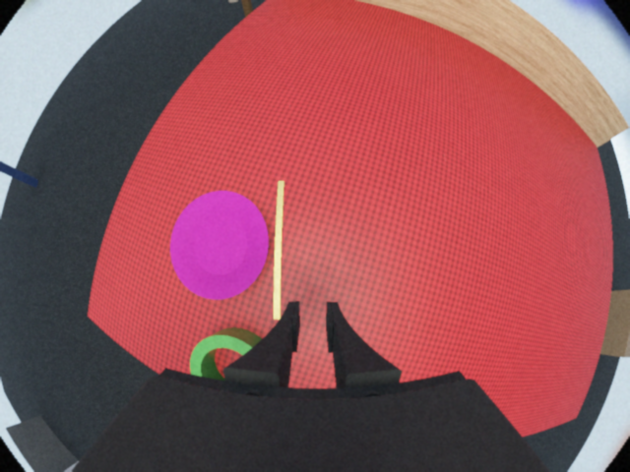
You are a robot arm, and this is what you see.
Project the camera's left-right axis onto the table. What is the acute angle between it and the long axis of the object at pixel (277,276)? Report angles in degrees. 89
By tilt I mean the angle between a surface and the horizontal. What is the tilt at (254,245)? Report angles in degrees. 27
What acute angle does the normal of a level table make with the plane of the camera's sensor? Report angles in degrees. 80
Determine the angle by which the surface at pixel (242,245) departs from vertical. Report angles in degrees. 88
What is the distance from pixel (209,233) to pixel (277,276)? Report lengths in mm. 119
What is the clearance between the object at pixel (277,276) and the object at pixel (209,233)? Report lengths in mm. 16
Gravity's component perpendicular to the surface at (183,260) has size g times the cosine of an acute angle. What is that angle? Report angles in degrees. 27
